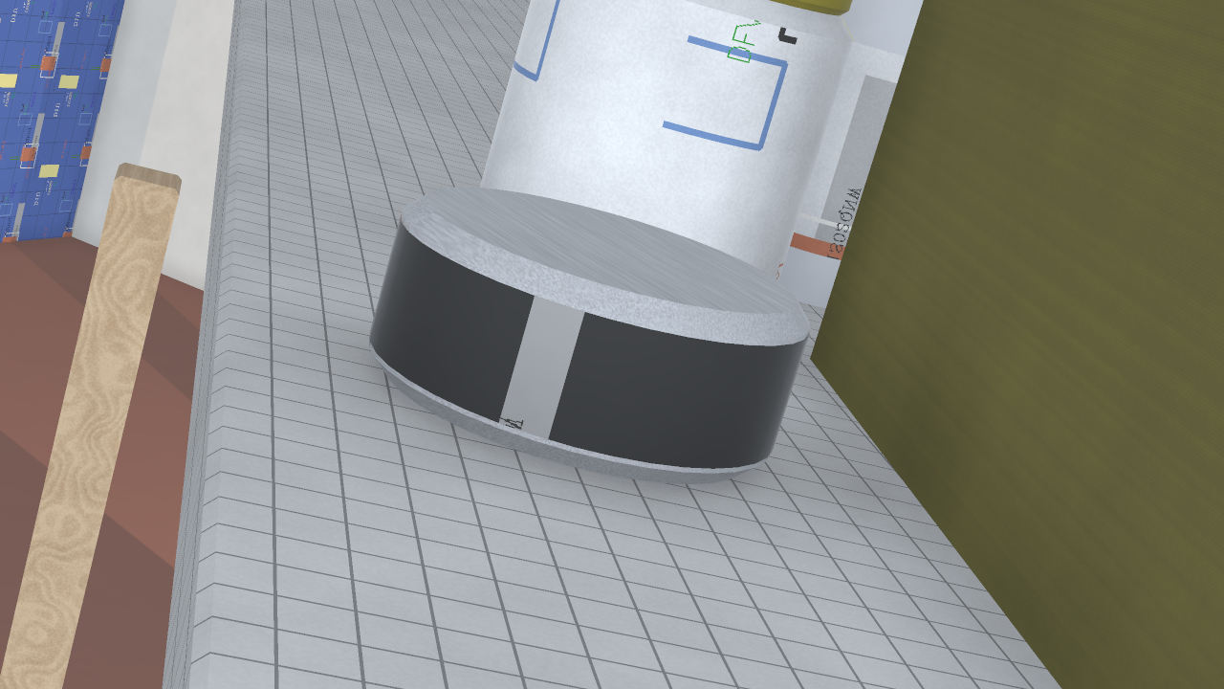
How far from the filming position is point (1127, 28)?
0.382 metres

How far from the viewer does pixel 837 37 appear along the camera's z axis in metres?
0.521

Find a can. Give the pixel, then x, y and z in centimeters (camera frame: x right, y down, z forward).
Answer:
(586, 336), at (-0.5, -0.1, 37.4)

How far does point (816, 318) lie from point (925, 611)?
9.22 inches

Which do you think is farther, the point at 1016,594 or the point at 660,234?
the point at 660,234

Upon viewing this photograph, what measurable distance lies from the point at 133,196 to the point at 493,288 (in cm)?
125.4

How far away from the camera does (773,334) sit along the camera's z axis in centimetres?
39.1

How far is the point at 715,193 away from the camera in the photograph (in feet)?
1.685

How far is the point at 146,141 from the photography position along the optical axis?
380.8 cm

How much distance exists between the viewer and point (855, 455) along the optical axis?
0.451 metres

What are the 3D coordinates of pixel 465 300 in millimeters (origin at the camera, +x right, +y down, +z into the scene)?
(-27, -8, 381)

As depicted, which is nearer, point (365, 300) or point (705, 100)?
point (365, 300)

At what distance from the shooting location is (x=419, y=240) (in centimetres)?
39.2

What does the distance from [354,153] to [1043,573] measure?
329 millimetres

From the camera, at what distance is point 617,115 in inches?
20.01

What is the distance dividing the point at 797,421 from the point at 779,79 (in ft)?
0.309

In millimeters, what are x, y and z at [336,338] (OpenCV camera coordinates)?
(-57, -1, 424)

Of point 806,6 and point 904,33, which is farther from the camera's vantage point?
point 904,33
